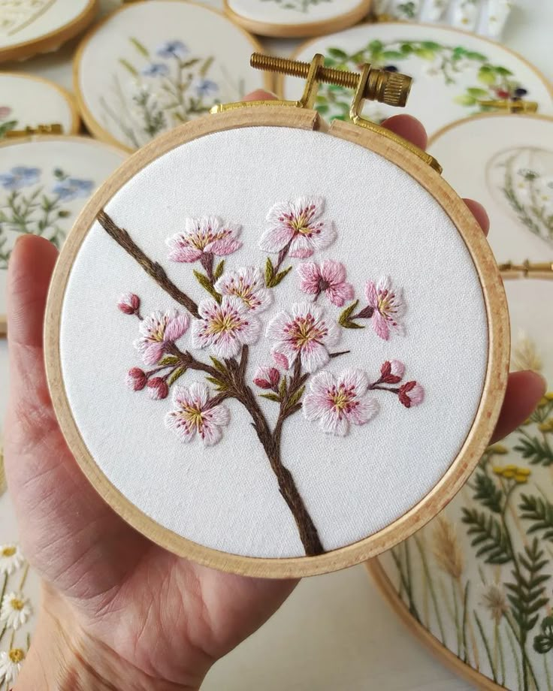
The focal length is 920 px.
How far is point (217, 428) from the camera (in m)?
0.245
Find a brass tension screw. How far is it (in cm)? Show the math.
Position in the image: (347, 79)
Opposite edges: (251, 58), (409, 92)
Apparent size = √((409 − 251)² + (92 − 58)²) = 162 px
True size ≈ 4.4 cm
Depth = focal length × true size / apparent size = 920 × 4.4 / 162 = 25.0 cm
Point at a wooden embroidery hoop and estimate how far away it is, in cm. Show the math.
Position in the image: (484, 273)
Opposite edges: (285, 574), (318, 55)
Apparent size = √((318 − 285)² + (574 − 55)²) = 520 px
True size ≈ 13.9 cm
Depth = focal length × true size / apparent size = 920 × 13.9 / 520 = 24.6 cm
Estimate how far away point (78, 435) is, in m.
0.250
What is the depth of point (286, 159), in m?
0.253
